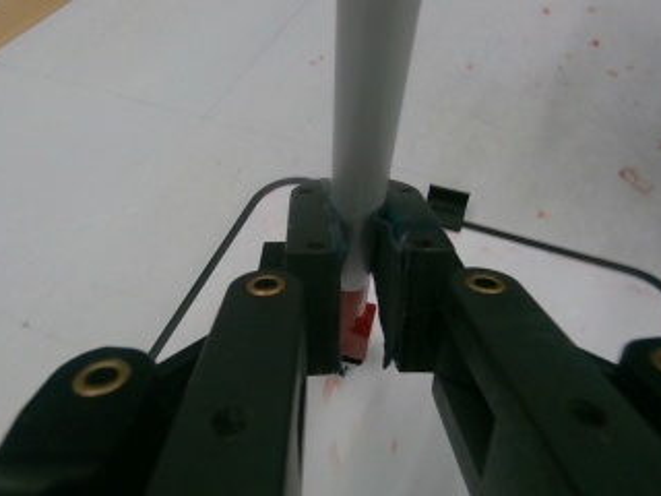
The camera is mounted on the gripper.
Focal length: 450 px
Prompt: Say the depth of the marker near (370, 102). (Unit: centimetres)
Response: ~7.4 cm

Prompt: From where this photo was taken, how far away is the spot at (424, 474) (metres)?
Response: ~0.123 m

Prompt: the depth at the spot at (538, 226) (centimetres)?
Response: ~17.5 cm

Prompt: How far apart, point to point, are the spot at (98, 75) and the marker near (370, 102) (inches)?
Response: ~9.1 in

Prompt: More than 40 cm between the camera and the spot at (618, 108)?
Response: no

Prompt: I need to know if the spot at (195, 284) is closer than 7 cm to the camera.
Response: no

